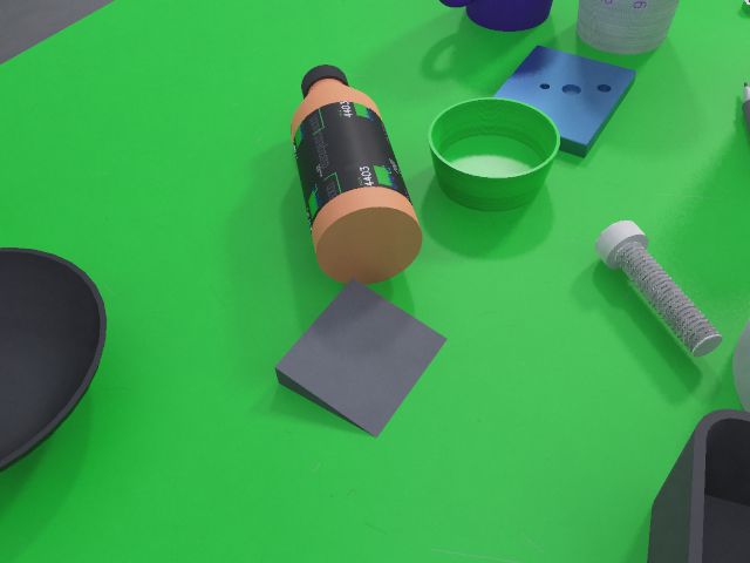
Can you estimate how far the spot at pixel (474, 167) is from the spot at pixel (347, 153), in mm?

97

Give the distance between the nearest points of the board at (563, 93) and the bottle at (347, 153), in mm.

72

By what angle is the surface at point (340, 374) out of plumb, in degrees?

76

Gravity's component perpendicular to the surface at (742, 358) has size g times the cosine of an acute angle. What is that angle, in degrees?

90

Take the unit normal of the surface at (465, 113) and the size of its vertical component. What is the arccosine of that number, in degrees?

80

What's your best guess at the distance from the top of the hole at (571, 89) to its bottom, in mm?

3

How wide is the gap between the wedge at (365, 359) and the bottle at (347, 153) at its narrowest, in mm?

5

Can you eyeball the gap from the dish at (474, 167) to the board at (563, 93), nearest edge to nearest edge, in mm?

9

